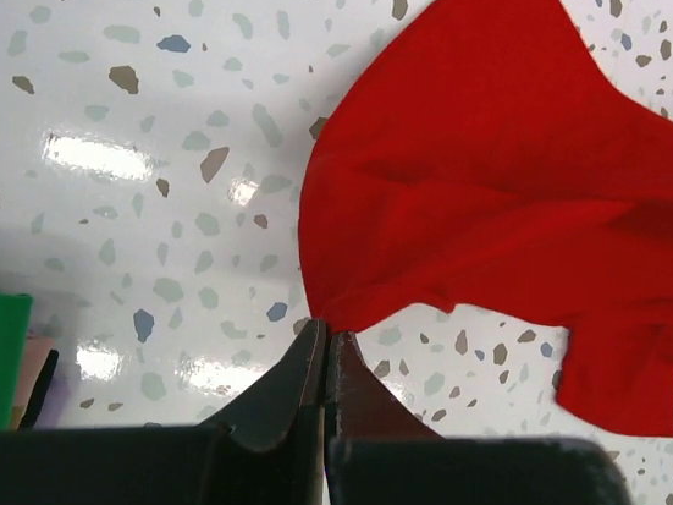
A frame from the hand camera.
What's the straight distance from the spot at pixel [392, 199] over to the spot at pixel [424, 385]? (in metres) Tell me briefly.
Answer:
0.156m or so.
Identify the one closer to the camera: the spot at pixel [40, 394] or the spot at pixel [640, 335]. Tell me briefly.
Answer:
The spot at pixel [40, 394], I think.
Check whether the distance from the camera to the spot at pixel [520, 454] exceeds 0.018m.
Answer:
yes
the depth at the spot at pixel [505, 317]? (in metres) Tell me briefly.
Answer:
Looks like 0.401m.
